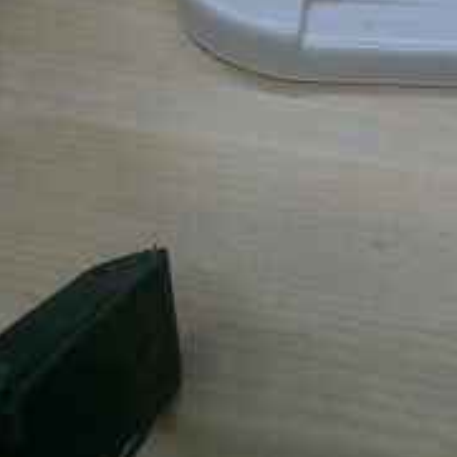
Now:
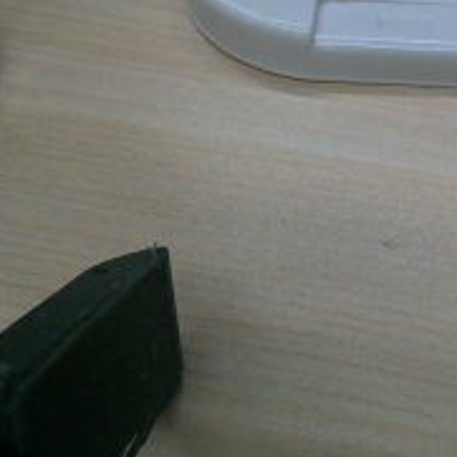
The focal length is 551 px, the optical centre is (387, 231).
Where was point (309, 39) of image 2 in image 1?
[297, 39]
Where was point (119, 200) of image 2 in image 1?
[109, 203]
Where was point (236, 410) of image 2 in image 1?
[227, 412]
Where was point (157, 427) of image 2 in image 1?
[148, 431]
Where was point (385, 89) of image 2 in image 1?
[374, 89]
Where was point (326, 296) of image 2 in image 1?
[317, 297]
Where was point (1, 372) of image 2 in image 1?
on the gripper
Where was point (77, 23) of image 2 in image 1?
[64, 27]
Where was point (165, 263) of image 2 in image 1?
on the gripper
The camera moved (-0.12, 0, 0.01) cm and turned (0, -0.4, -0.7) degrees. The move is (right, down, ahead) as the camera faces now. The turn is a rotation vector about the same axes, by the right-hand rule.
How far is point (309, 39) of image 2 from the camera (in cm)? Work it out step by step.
Same point in image 1: (297, 39)
Lens distortion: small
Corrected for the turn = (297, 39) rotated by (0, 0.4, 0.7) degrees = (303, 38)
Disparity in x = 303 − 309 = -6 px, too small to triangulate
Depth by eye ≈ 11.9 cm
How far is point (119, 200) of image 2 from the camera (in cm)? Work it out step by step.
Same point in image 1: (109, 203)
Lens distortion: small
Corrected for the turn = (109, 203) rotated by (0, 0.4, 0.7) degrees = (114, 200)
Disparity in x = 114 − 119 = -5 px, too small to triangulate
Depth by eye ≈ 11.3 cm
